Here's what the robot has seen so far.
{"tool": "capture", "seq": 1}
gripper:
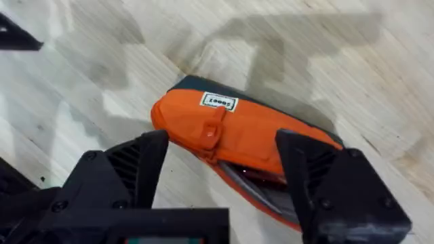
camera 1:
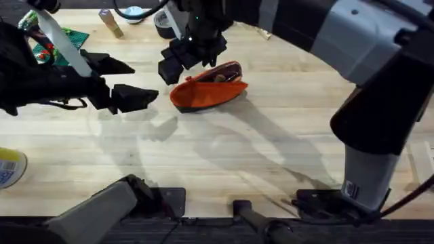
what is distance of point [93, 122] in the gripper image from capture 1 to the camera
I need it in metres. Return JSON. {"result_m": 0.334}
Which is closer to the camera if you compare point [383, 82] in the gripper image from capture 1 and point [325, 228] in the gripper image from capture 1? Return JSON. {"result": "point [325, 228] in the gripper image from capture 1"}
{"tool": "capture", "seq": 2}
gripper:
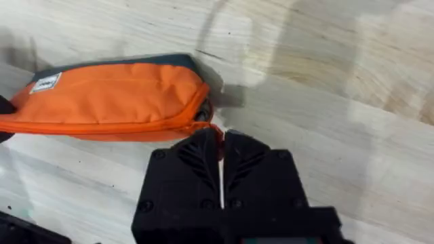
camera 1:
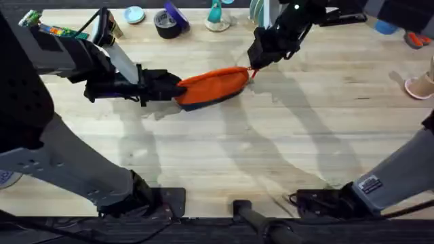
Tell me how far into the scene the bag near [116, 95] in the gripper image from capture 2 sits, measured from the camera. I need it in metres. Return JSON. {"result_m": 0.219}
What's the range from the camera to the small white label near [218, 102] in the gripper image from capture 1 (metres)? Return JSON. {"result_m": 0.256}
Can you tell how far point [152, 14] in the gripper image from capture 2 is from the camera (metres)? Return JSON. {"result_m": 0.255}
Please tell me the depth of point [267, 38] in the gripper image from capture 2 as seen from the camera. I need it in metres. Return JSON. {"result_m": 0.243}
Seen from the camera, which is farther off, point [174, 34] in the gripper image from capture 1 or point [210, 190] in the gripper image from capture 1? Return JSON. {"result": "point [210, 190] in the gripper image from capture 1"}
